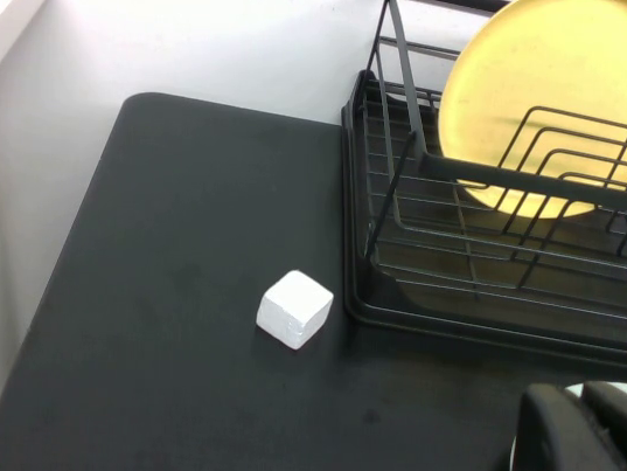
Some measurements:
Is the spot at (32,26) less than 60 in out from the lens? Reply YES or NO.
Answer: YES
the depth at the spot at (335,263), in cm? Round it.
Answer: 54 cm.
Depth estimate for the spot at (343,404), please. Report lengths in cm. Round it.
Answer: The camera is 43 cm from the spot at (343,404).
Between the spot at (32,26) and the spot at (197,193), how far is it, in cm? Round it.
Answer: Around 27 cm.
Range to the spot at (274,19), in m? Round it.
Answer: Its depth is about 0.68 m.
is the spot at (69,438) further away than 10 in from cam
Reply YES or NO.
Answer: YES
